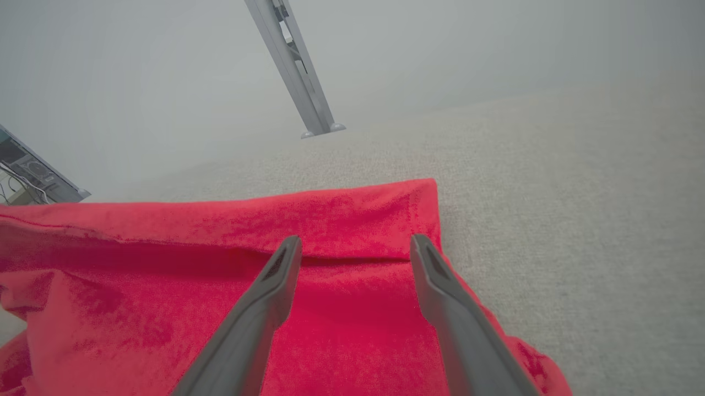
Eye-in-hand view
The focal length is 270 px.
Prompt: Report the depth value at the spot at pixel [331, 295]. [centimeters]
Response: 16.3

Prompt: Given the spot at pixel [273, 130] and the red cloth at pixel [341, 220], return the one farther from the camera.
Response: spot at pixel [273, 130]

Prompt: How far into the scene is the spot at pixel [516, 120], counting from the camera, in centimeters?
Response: 27.5

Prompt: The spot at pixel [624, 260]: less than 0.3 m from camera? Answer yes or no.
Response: yes

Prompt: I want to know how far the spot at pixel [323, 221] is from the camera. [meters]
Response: 0.177

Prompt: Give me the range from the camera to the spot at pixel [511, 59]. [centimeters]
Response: 49.3

